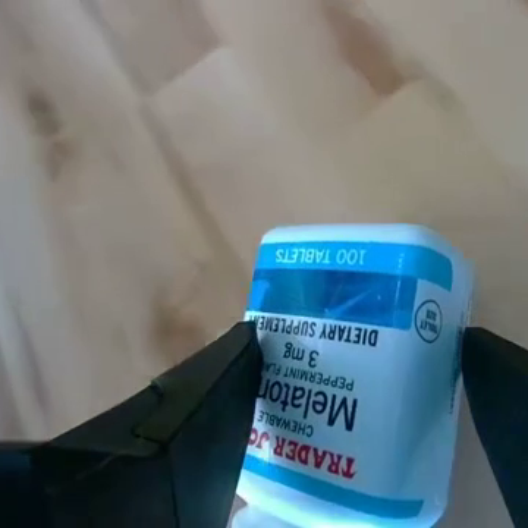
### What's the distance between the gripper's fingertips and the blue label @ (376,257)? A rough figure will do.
3 cm

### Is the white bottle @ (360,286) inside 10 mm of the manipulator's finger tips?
no

